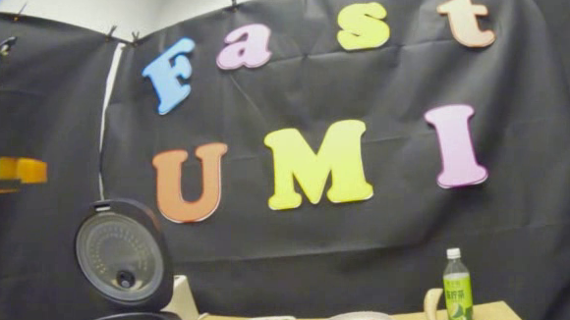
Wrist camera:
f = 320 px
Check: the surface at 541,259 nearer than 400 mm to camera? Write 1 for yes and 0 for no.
0

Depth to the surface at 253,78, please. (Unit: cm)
roughly 117.6 cm

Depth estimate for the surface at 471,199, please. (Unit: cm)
roughly 84.3 cm

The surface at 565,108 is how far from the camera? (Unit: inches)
roughly 28.9 in

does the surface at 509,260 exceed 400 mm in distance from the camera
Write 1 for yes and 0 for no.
1

